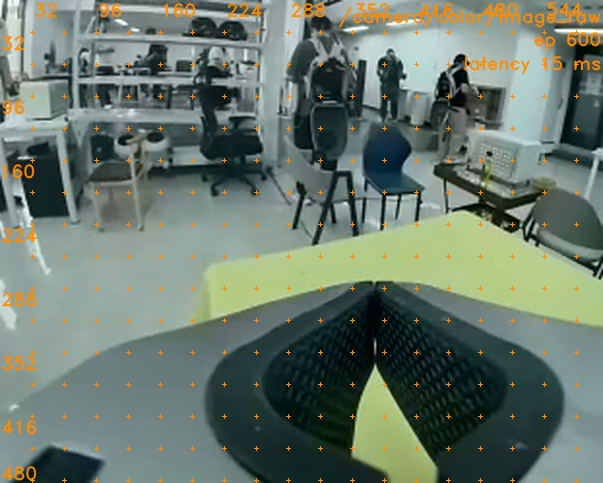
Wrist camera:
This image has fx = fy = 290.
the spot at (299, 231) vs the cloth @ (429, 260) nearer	The cloth @ (429, 260).
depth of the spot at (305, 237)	9.0 ft.
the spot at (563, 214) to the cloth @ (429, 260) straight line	4.2 ft.
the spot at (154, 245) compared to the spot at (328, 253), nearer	The spot at (328, 253).
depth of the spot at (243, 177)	11.7 ft.
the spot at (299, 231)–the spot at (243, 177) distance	4.0 ft.
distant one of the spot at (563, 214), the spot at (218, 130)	The spot at (218, 130).
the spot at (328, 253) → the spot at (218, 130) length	10.1 ft.
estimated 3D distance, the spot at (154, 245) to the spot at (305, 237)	4.2 ft.
